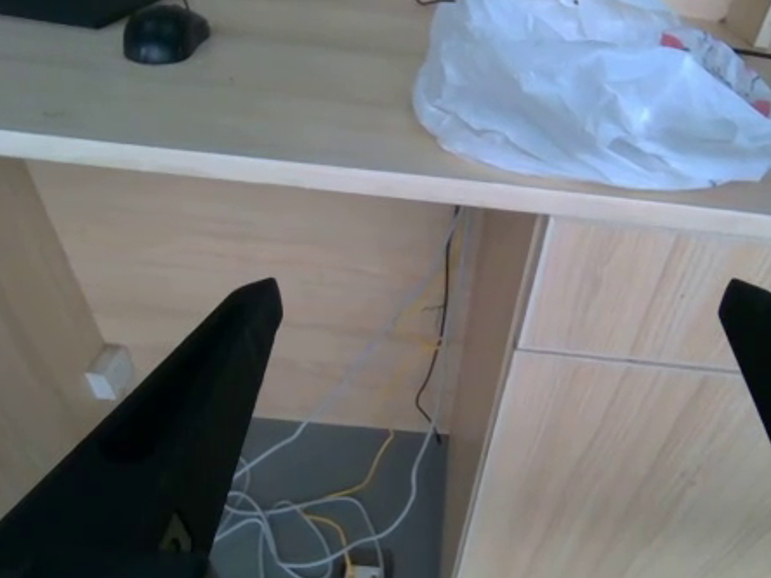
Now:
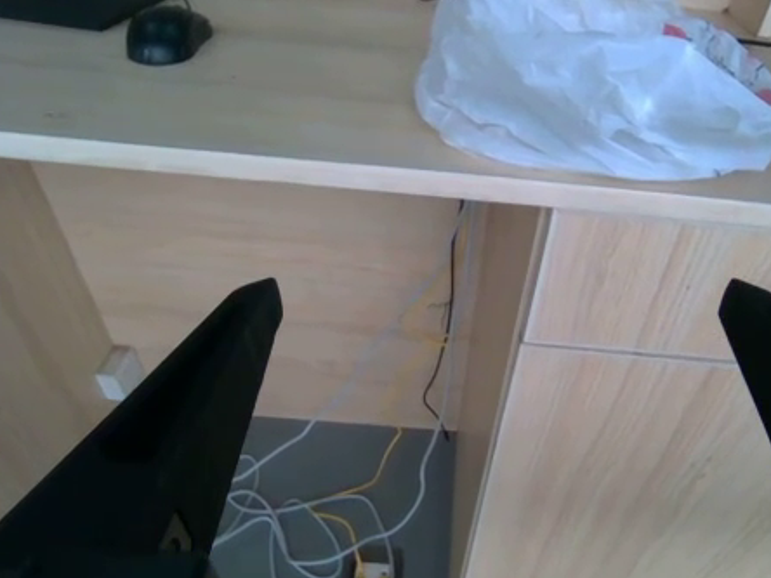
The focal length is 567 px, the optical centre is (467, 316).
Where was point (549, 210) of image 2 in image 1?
[546, 217]
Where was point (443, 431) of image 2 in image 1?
[435, 434]
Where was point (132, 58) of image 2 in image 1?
[129, 56]
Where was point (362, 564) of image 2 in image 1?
[351, 568]
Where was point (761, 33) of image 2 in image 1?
[757, 44]
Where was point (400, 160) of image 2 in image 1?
[397, 165]
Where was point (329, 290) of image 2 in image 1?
[323, 292]
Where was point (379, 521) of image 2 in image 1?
[370, 524]
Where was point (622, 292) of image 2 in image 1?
[617, 300]
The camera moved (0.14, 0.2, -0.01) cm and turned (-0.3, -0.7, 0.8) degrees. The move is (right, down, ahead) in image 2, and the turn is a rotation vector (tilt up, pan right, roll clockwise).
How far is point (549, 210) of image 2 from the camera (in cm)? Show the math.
Match in image 1: (546, 217)
Lens distortion: small
Corrected for the turn = (546, 217) rotated by (0.3, 0.7, -0.8) degrees = (552, 213)
Disparity in x = 552 - 549 = 3 px, too small to triangulate
Estimated depth: about 38.2 cm
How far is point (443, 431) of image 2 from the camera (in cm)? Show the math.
Match in image 1: (435, 434)
Lens distortion: small
Corrected for the turn = (435, 434) rotated by (0.3, 0.7, -0.8) degrees = (444, 431)
Disparity in x = 444 - 443 = 1 px, too small to triangulate
Estimated depth: about 133.9 cm
